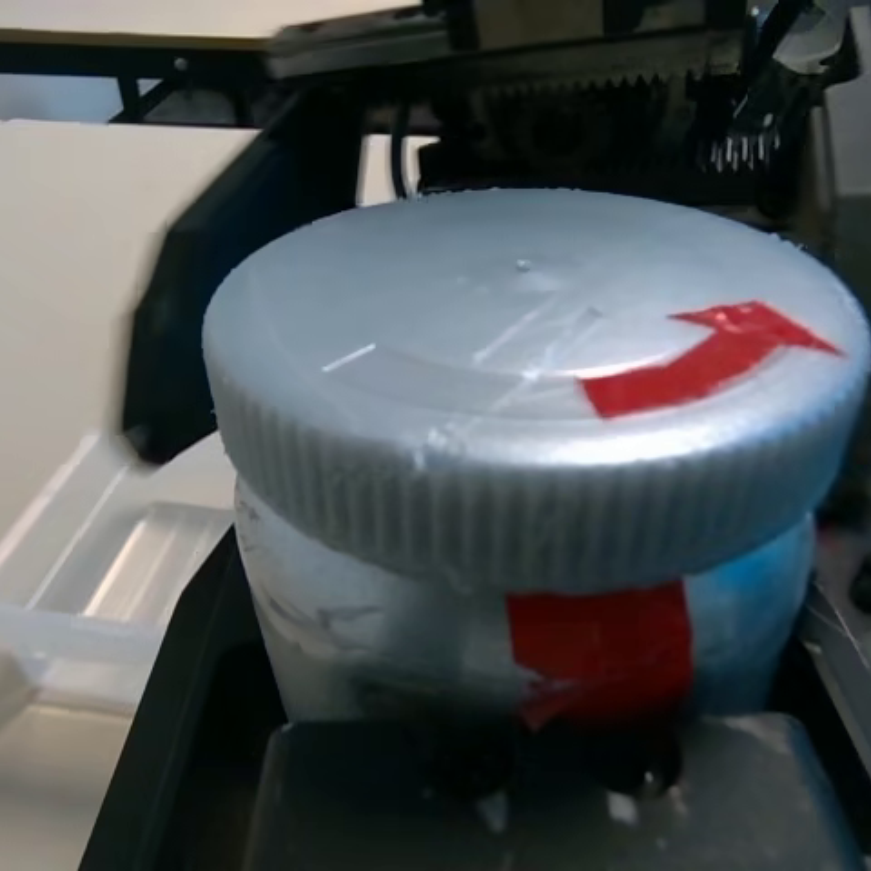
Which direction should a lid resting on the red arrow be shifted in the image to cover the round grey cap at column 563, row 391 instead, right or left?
Left
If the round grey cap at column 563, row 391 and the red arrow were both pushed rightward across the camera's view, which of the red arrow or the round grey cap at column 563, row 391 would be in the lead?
The red arrow
